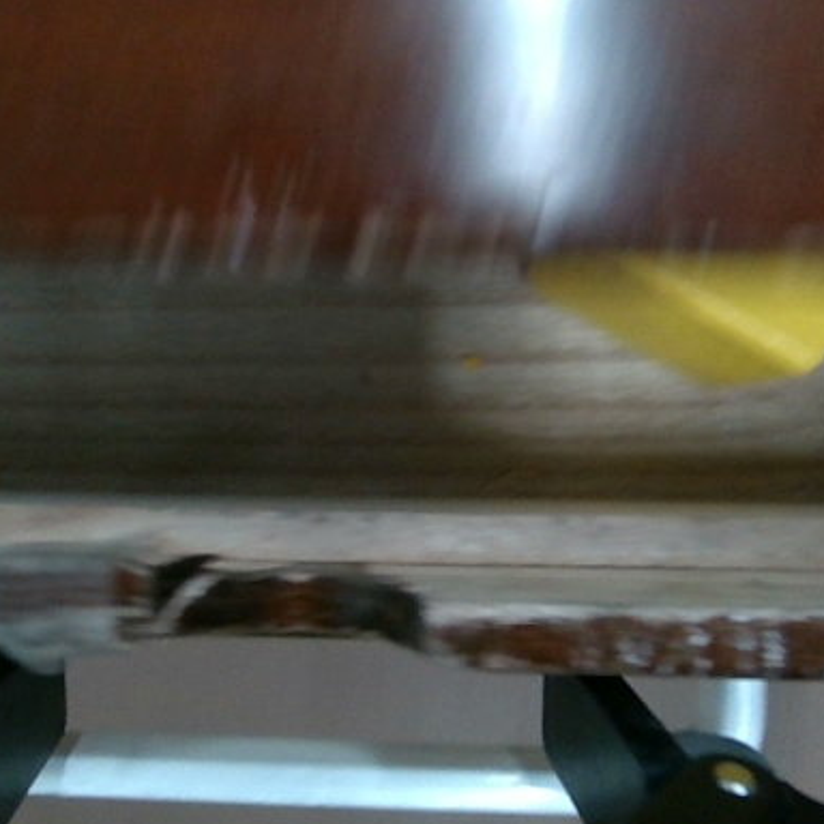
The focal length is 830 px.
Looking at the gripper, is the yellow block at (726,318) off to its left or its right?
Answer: For the yellow block at (726,318), it's right.
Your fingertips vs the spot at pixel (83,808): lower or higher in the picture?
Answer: In the picture, the fingertips appear higher than the spot at pixel (83,808).
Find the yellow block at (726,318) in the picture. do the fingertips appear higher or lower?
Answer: In the picture, the fingertips appear lower than the yellow block at (726,318).
